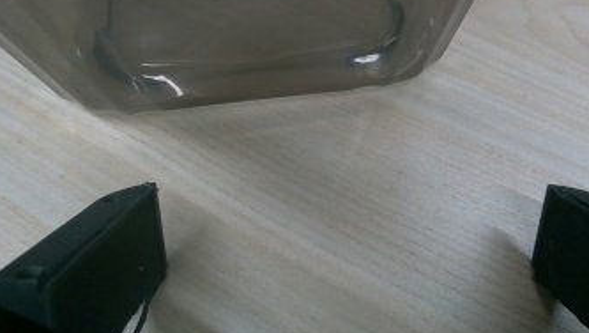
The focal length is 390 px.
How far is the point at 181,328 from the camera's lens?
0.093 meters

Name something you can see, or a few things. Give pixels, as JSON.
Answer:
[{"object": "clear plastic bin", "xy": [276, 30]}]

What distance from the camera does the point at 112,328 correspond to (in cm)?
6.7

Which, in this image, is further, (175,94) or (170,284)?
(175,94)

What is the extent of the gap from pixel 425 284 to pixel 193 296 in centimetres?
5.8

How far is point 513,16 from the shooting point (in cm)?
13.4

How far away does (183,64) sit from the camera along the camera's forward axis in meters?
0.124

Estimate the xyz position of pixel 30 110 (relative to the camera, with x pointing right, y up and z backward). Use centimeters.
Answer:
(-8.3, 1.8, -12.5)

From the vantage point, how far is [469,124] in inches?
4.51

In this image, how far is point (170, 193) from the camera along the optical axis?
10.9cm

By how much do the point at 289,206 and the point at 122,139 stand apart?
5.5 centimetres

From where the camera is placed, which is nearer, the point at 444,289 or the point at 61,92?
the point at 444,289

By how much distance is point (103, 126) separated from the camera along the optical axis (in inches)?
4.76

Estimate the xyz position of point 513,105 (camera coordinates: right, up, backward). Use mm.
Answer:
(69, 19, -117)

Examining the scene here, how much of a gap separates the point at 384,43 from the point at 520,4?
0.057 m

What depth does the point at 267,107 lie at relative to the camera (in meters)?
0.121
